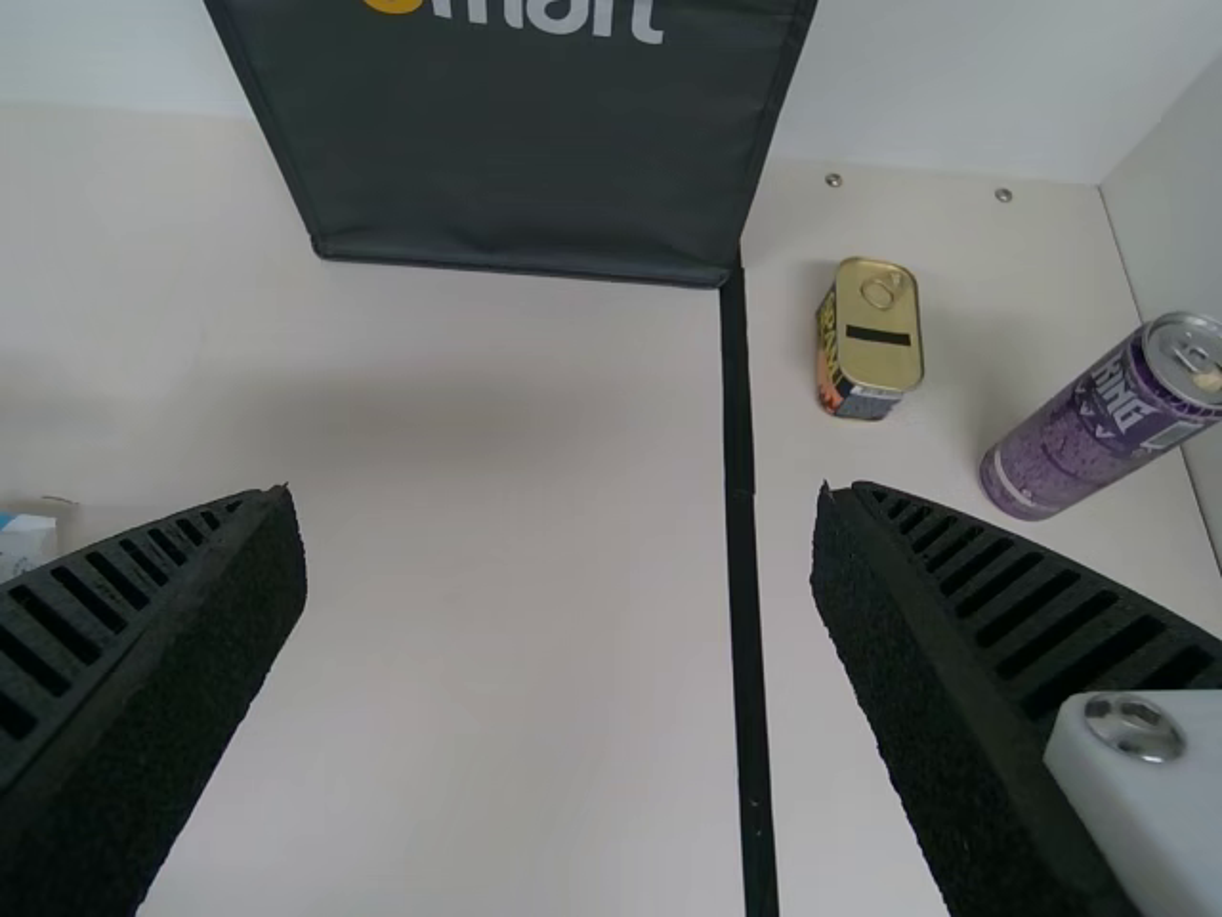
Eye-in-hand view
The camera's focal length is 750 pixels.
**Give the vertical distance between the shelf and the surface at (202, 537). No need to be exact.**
approximately 34 cm

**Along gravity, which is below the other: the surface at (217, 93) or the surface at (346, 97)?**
the surface at (217, 93)

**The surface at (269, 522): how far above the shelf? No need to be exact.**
approximately 33 cm

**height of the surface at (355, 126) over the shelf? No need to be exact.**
approximately 12 cm

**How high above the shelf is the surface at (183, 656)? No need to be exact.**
approximately 35 cm

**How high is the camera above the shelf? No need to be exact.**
approximately 43 cm

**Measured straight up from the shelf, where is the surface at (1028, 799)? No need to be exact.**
approximately 37 cm

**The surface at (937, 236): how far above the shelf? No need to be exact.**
approximately 0 cm

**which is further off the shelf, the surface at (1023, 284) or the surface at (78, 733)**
the surface at (78, 733)

